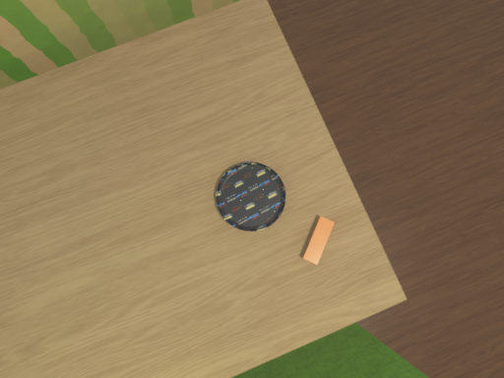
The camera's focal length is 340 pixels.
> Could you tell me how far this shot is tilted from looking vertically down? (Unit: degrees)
9
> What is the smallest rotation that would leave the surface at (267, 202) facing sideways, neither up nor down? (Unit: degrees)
90
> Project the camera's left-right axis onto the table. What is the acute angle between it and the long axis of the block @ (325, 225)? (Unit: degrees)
66
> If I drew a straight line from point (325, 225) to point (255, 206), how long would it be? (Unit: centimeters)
14.4
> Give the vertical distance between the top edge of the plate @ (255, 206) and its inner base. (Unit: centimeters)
1.1
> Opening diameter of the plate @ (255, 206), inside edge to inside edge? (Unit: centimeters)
13.8
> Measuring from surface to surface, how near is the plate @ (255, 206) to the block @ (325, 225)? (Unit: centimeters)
7.2
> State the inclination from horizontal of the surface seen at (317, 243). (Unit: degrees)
0
